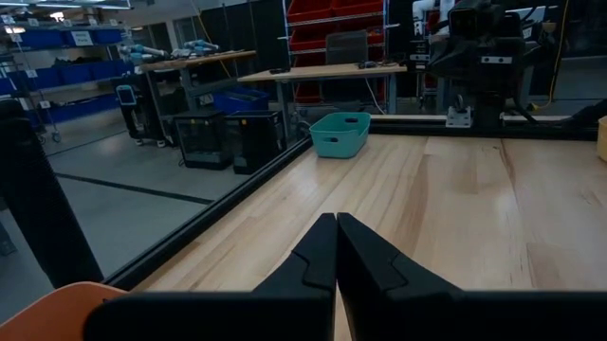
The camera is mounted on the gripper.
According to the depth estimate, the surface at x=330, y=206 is 0.5 m from the camera.
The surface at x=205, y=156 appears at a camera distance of 3.0 m.
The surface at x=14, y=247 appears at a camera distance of 2.1 m.
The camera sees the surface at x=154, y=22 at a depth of 4.9 m.
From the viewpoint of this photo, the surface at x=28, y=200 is 0.9 m away.
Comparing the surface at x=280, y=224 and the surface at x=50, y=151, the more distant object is the surface at x=50, y=151.
